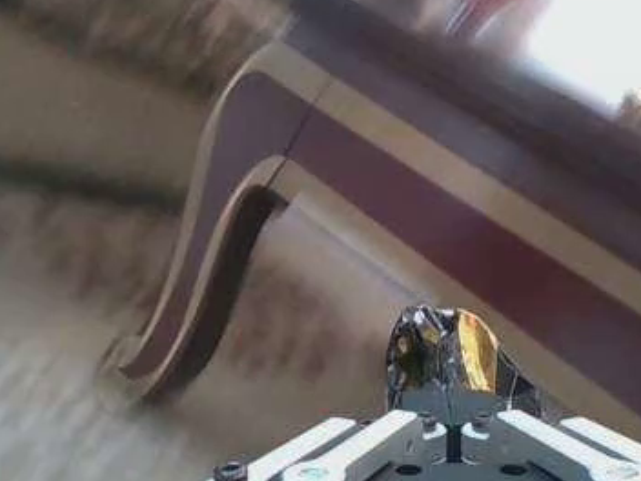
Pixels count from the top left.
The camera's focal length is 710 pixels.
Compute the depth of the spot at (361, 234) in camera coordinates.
Around 62.3 centimetres.
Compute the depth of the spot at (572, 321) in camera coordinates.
Around 50.4 centimetres.
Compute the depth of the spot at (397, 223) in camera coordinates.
Around 59.8 centimetres.
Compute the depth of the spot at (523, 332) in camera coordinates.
Around 52.7 centimetres.
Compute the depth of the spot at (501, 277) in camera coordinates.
Around 53.8 centimetres.
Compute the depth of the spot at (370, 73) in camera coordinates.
Around 61.1 centimetres.
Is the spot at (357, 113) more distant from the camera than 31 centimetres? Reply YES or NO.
YES
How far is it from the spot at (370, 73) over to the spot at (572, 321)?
About 26.9 centimetres apart.
